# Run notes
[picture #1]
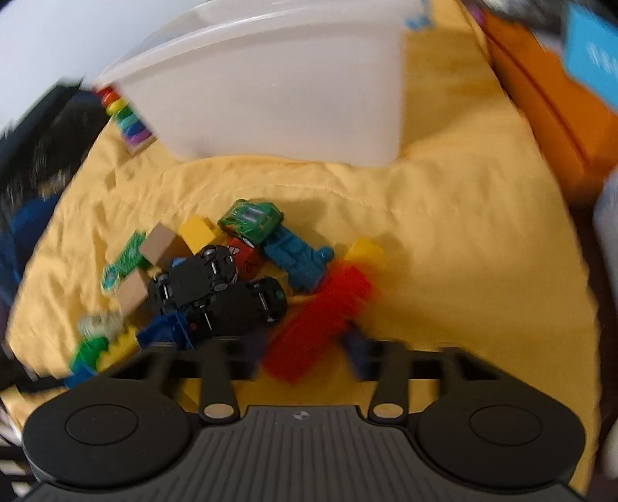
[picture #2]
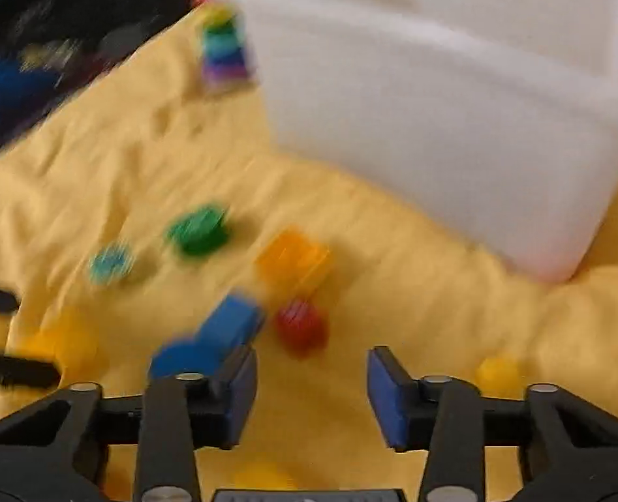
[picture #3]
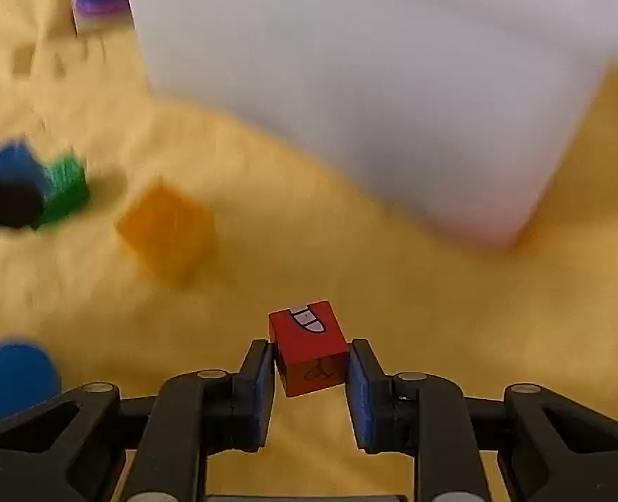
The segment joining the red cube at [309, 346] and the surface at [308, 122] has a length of 14.5 cm.
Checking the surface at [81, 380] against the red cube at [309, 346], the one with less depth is the red cube at [309, 346].
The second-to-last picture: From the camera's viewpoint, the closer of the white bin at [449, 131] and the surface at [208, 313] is the white bin at [449, 131].
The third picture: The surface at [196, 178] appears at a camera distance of 25.1 cm.
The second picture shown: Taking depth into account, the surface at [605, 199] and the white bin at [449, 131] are 8.3 cm apart.
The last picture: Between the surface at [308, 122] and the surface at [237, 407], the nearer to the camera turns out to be the surface at [237, 407].
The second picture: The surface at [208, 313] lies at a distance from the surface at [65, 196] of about 17.0 cm.
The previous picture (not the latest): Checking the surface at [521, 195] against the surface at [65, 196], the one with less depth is the surface at [521, 195].
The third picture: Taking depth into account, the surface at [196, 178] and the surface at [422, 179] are 10.8 cm apart.
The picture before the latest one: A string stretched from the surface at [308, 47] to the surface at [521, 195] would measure 14.0 cm.
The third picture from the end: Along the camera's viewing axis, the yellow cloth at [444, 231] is 17.4 cm out.
